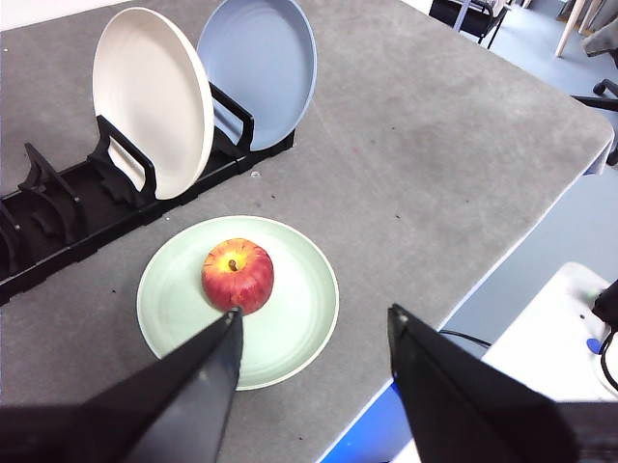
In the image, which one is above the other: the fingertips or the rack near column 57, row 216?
In the image, the rack near column 57, row 216 is above the fingertips.
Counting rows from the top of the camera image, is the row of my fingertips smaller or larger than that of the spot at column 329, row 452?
The row number is smaller for the fingertips.
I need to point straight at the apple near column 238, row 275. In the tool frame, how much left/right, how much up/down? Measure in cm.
Move 7.5 centimeters left and 11.4 centimeters down.
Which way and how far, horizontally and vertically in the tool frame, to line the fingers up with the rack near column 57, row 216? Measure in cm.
The gripper should go 28.0 centimeters left and 8.0 centimeters down.
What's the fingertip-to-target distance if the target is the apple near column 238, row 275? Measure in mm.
Close to 297 millimeters.
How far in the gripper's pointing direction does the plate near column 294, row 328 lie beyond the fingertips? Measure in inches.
About 10.7 inches.
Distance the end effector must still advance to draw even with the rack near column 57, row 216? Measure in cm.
Looks like 33.8 centimeters.
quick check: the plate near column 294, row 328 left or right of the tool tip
Left.
